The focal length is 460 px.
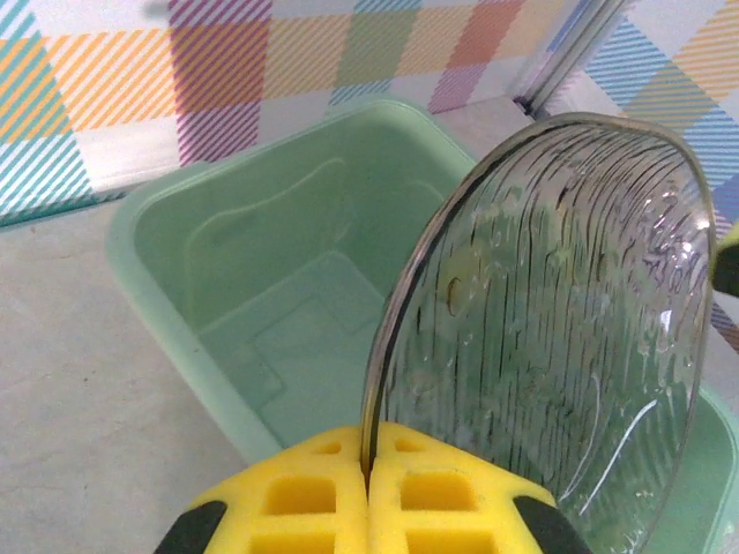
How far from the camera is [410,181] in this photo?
0.382m

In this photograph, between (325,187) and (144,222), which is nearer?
(144,222)

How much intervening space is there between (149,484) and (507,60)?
0.682 m

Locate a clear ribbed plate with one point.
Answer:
(554,312)

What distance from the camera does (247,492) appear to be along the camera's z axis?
0.065 m

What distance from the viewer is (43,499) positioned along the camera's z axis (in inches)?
12.67

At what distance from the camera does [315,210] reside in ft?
1.311

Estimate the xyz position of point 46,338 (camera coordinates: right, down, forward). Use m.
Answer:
(-0.262, 0.050, 0.372)

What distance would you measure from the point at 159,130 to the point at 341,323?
25.5 cm

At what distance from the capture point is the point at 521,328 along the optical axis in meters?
0.126

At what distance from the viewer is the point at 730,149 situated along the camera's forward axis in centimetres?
59.6

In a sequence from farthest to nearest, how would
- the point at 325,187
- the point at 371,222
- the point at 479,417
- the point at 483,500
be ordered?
the point at 371,222 > the point at 325,187 > the point at 479,417 > the point at 483,500

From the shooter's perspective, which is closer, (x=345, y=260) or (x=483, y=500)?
(x=483, y=500)

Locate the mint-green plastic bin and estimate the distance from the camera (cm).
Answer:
[231, 266], 36.2 cm

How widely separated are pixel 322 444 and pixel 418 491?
0.019m

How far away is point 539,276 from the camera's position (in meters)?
0.127

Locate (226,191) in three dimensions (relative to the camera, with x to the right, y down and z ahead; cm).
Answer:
(-8.6, -5.5, 28.6)

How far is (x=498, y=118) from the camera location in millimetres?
708

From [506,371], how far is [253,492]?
0.081 m
